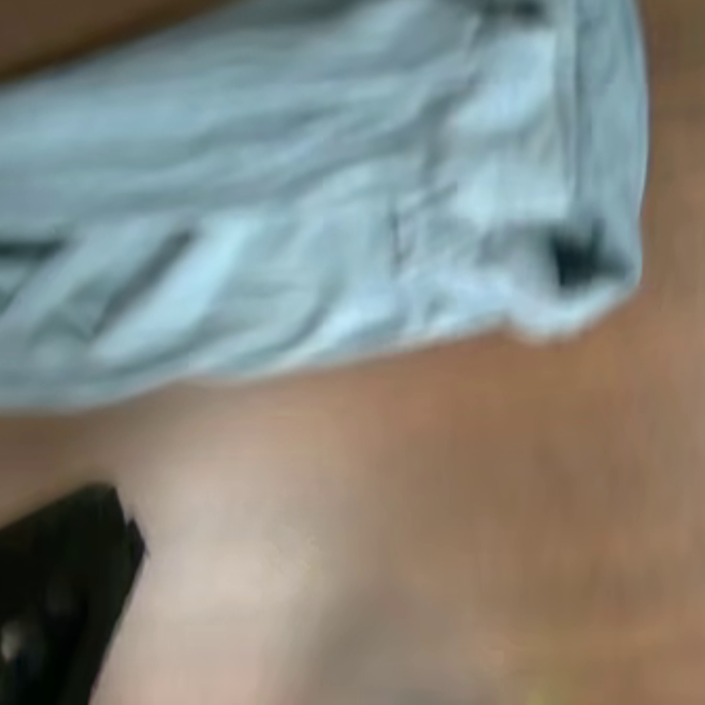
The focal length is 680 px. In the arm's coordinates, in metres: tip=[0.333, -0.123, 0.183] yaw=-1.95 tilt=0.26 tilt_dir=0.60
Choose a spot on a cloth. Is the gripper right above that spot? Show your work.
Cloth: pixel (315, 183)
Spot straight below the gripper: (554, 284)
Offset right in the picture ≈ -0.102 m
Offset up in the picture ≈ 0.037 m
Picture right, in the arm's axes = (cos(yaw), sin(yaw)) = (cos(-1.95), sin(-1.95)) = (-0.370, -0.929)
Picture up, in the arm's axes = (-sin(yaw), cos(yaw)) = (0.929, -0.370)
Move = offset right * picture right + offset up * picture up = -0.102 * (-0.370, -0.929) + 0.037 * (0.929, -0.370) = (0.072, 0.081) m
New position = tip + move = (0.333, -0.123) + (0.072, 0.081) = (0.405, -0.042) m
Length of the move = sqrt(0.072^2 + 0.081^2) = 0.108 m
Lined up (within 0.02 m)? 0.108 >= 0.02, so no
